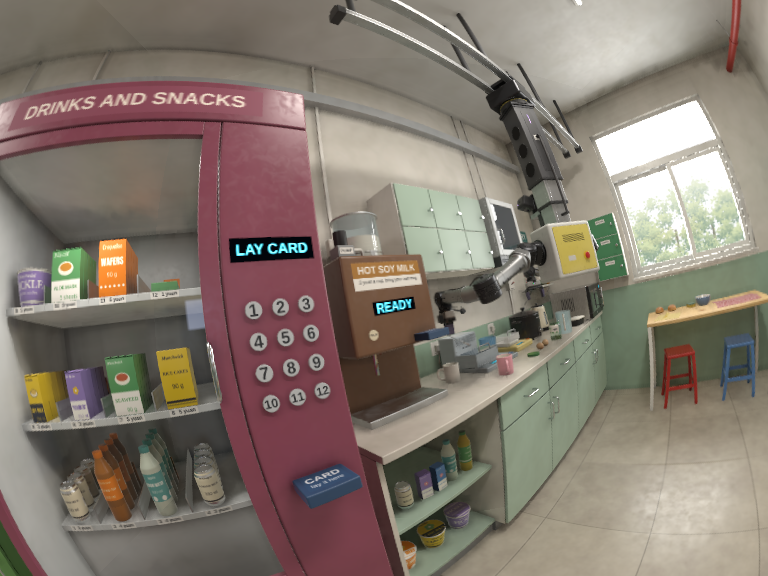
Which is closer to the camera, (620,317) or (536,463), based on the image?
(536,463)

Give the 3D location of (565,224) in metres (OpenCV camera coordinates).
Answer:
(0.892, -0.312, 1.229)

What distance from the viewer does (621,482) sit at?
102.3 cm

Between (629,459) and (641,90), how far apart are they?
322.2 centimetres

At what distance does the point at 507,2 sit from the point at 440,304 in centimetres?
196.8

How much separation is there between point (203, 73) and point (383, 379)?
190.8 cm

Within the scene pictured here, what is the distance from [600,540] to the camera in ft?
2.34

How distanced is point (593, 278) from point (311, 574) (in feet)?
10.28

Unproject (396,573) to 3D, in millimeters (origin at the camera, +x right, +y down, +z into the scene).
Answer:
(48, 1088, 739)

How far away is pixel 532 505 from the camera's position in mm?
1192

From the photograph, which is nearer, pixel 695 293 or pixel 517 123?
pixel 517 123

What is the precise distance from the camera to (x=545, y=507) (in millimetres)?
1131

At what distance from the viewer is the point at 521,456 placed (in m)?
1.15

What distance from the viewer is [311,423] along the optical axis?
1.759 ft

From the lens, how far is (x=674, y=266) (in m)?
1.75

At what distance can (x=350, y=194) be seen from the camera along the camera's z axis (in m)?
1.58

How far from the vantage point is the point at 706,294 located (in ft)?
4.65

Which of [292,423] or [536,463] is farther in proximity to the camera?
[536,463]

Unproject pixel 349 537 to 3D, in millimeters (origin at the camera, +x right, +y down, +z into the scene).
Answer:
(-81, 586, 511)

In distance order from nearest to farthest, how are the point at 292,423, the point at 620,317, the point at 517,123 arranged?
1. the point at 292,423
2. the point at 517,123
3. the point at 620,317

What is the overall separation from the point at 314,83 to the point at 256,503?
6.854 feet

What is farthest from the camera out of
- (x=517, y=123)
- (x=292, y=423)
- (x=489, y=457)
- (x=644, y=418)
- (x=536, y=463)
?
(x=644, y=418)

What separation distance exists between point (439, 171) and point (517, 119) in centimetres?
85.5
